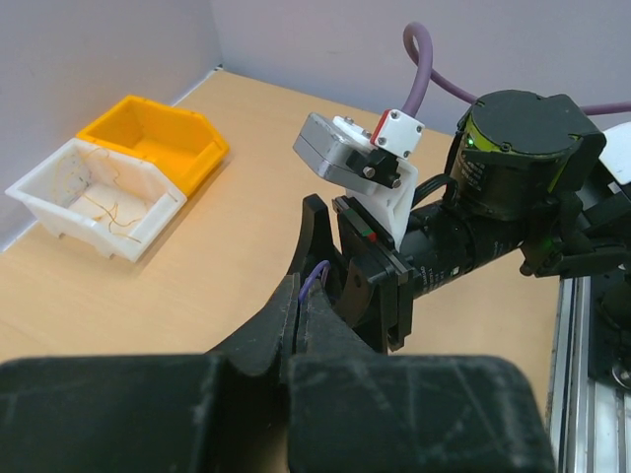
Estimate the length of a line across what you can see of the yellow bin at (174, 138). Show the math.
Physical span ≈ 18.6 cm
Edges: (110, 110), (215, 166)
Span in pixels = √((215 − 110)² + (166 − 110)²) = 119 px
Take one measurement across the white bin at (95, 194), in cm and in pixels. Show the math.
Physical span ≈ 13.6 cm
Edges: (64, 234), (129, 157)
Span in pixels = √((129 − 64)² + (234 − 157)²) = 101 px
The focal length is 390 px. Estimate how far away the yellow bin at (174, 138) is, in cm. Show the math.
Distance = focal length × physical span ÷ span in pixels = 390 × 18.6 ÷ 119 = 61.0 cm
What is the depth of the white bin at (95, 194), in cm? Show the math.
Distance = focal length × physical span ÷ span in pixels = 390 × 13.6 ÷ 101 = 52.5 cm
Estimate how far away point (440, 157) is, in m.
0.660
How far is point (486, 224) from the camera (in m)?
0.251
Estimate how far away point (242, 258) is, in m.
0.523
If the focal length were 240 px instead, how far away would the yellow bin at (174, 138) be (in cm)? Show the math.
Distance = focal length × physical span ÷ span in pixels = 240 × 18.6 ÷ 119 = 37.5 cm
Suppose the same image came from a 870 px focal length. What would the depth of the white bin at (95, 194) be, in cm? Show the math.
Distance = focal length × physical span ÷ span in pixels = 870 × 13.6 ÷ 101 = 117.1 cm
